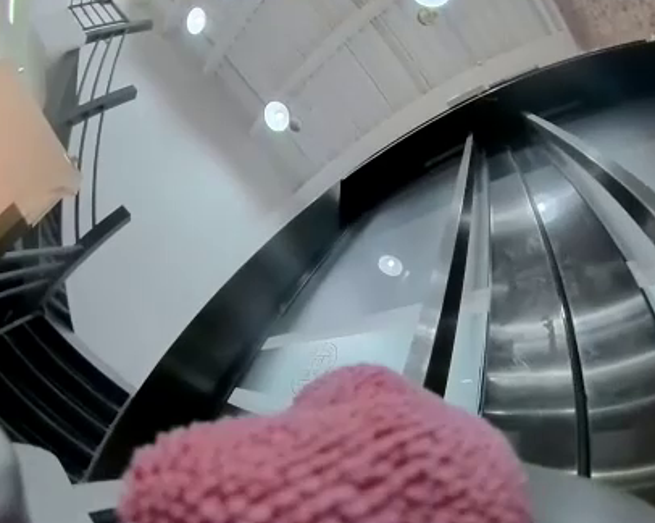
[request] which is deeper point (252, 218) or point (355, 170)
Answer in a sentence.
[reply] Given point (252, 218) and point (355, 170), the farther one from the lens is point (252, 218).
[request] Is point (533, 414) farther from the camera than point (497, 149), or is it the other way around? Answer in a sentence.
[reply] From the camera's viewpoint, the farther of point (533, 414) and point (497, 149) is point (497, 149).
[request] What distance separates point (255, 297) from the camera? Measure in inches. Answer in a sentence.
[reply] Relative to the camera, point (255, 297) sits at a depth of 37.1 inches.
